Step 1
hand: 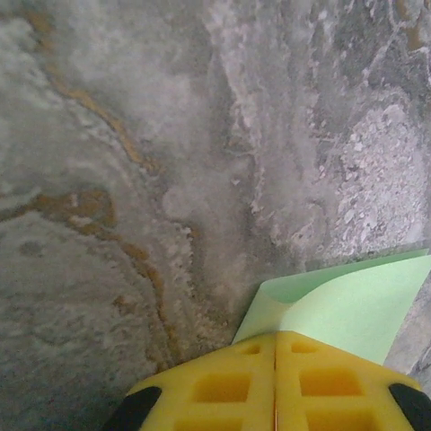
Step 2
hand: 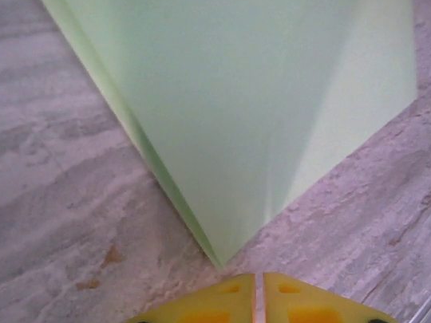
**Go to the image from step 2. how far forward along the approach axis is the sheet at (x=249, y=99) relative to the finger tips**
Approximately 0.010 m

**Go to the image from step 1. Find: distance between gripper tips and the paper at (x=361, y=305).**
Approximately 0.045 m

